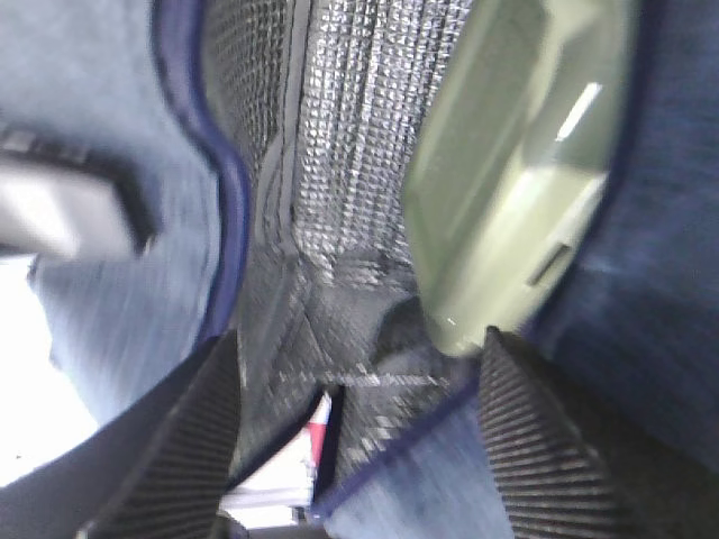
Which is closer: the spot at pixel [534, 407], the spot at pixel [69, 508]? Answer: the spot at pixel [69, 508]
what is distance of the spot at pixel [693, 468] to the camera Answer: 0.070 metres
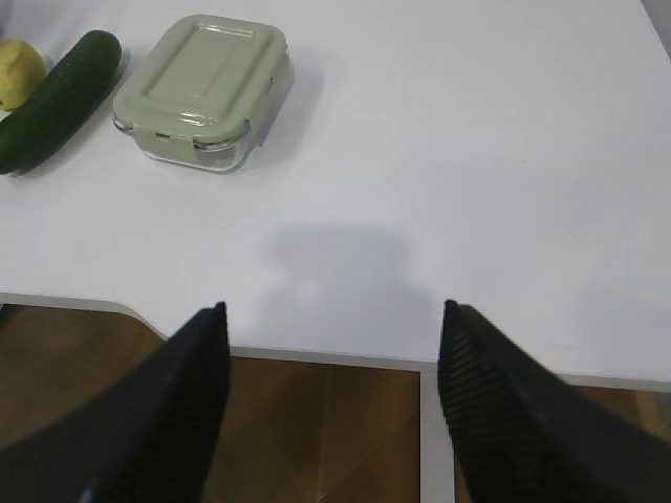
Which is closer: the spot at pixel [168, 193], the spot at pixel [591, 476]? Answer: the spot at pixel [591, 476]
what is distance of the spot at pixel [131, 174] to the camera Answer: 0.408 metres
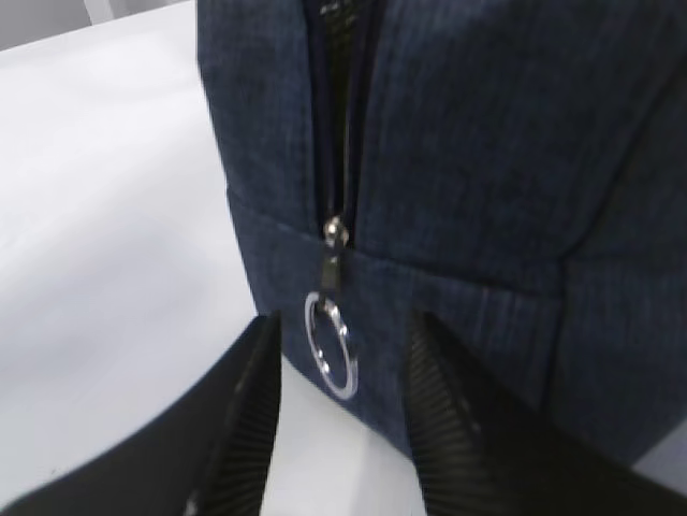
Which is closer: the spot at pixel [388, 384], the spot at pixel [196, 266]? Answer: the spot at pixel [388, 384]
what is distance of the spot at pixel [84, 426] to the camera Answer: 0.209 metres
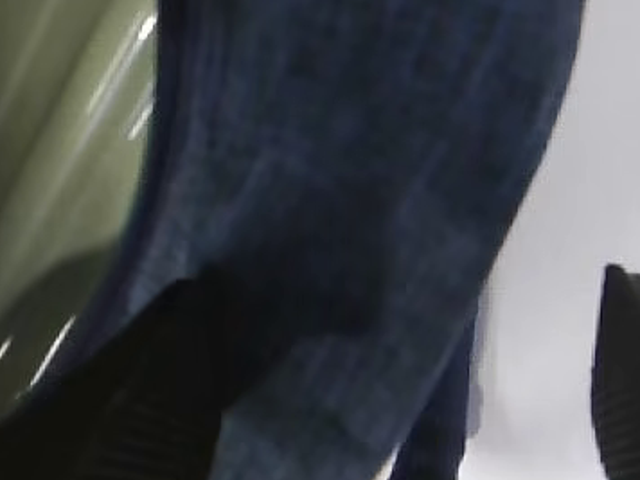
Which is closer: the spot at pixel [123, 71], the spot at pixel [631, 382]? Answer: the spot at pixel [631, 382]
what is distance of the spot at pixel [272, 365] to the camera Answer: 0.136 metres
